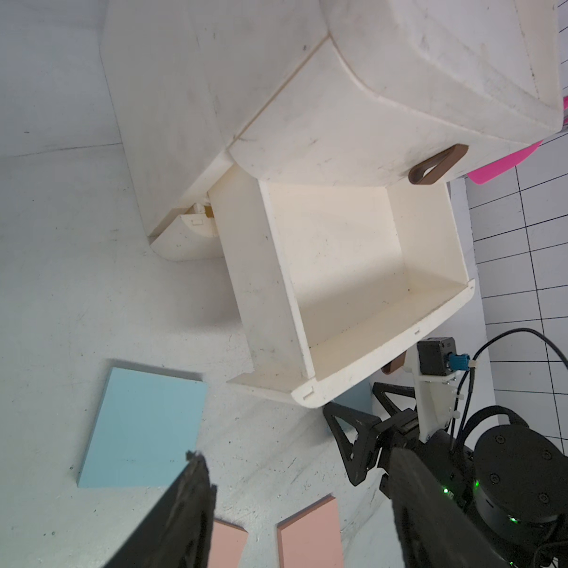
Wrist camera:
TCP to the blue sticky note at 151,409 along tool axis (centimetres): 12
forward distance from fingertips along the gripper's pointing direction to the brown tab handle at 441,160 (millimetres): 163
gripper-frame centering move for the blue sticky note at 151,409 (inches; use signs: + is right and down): (-5, 4)
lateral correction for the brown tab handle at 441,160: right
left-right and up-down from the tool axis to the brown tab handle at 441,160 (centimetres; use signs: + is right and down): (10, -6)
